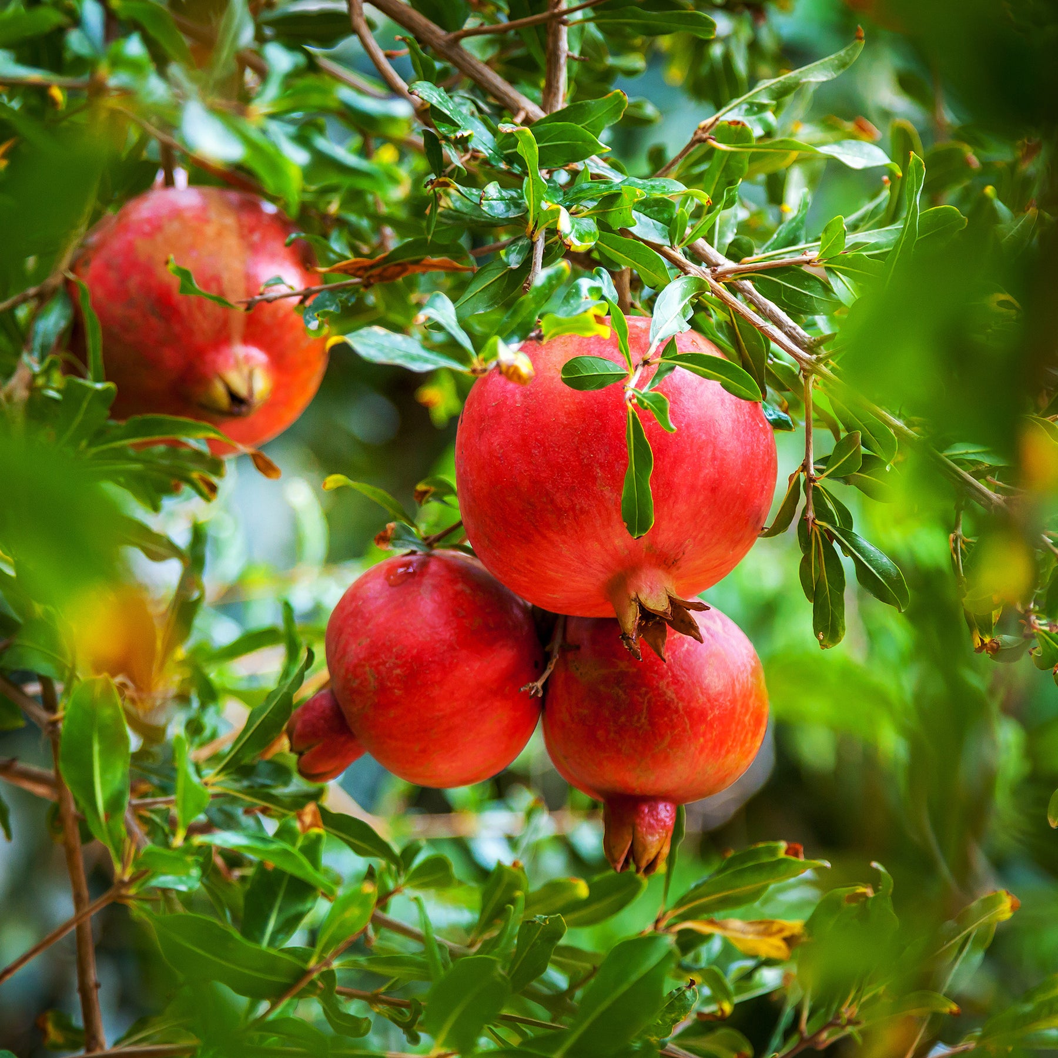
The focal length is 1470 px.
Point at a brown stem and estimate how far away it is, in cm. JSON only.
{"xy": [79, 892], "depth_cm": 54.2}
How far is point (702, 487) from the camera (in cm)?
43.2
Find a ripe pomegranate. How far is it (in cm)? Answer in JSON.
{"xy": [580, 482], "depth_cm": 42.8}
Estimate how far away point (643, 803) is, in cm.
49.9
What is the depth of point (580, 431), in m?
0.43
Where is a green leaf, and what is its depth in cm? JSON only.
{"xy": [97, 759], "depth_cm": 46.3}
